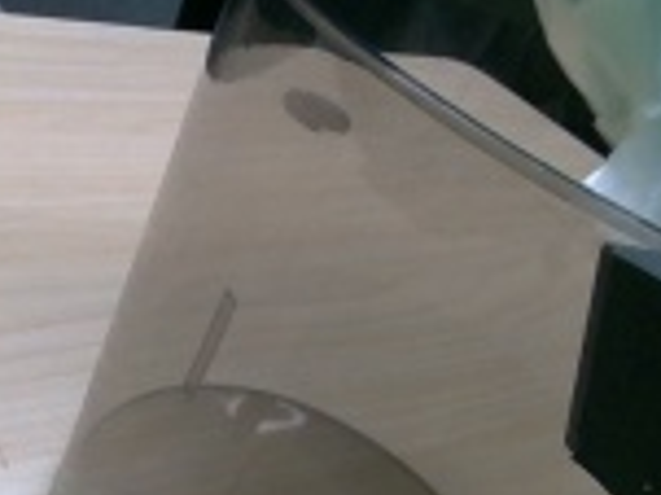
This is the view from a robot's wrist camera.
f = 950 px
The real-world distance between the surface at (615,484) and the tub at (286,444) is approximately 0.07 metres.
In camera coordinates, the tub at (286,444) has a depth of 0.16 metres.
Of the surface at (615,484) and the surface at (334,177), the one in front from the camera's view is the surface at (615,484).
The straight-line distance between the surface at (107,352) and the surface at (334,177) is 0.08 metres.
